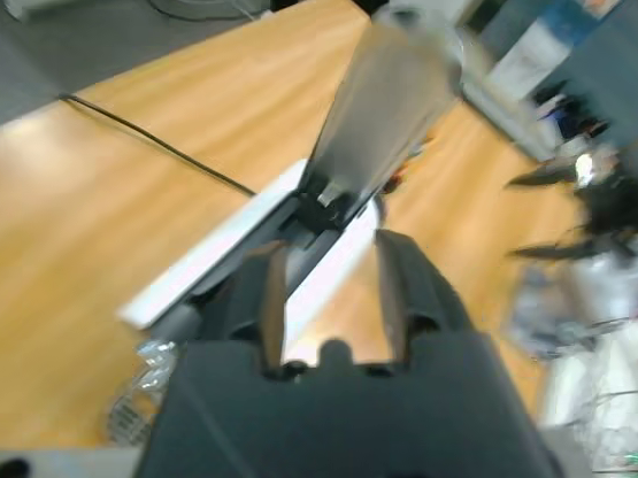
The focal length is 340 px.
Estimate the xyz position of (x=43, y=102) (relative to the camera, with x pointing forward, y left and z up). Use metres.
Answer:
(1.244, 0.970, 0.477)

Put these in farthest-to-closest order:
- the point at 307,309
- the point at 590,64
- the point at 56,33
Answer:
the point at 590,64 > the point at 56,33 > the point at 307,309

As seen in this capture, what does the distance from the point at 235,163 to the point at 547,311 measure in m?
0.58

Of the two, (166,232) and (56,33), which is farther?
(56,33)

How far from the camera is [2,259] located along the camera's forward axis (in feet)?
1.17

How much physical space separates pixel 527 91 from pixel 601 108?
437 millimetres

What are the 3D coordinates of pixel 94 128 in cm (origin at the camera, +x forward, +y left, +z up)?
(46.2, 29.2, 14.3)

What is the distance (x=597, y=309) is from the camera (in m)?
0.47

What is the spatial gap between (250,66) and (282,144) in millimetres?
167

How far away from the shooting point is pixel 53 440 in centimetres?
30.2

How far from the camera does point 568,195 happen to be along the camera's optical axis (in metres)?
0.85

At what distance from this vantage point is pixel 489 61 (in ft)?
6.91

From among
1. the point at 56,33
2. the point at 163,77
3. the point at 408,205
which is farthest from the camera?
the point at 56,33

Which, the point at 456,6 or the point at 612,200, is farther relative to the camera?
the point at 456,6

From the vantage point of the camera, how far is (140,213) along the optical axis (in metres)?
0.43

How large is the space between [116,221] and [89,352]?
0.510 feet

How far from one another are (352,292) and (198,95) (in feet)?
1.26

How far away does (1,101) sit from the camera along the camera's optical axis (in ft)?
3.90

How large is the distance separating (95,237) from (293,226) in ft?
0.91

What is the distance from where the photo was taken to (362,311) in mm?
485

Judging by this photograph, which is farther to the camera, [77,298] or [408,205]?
[408,205]

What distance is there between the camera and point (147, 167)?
0.47 metres

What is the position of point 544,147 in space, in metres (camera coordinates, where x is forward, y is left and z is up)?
(1.962, -1.275, 0.514)
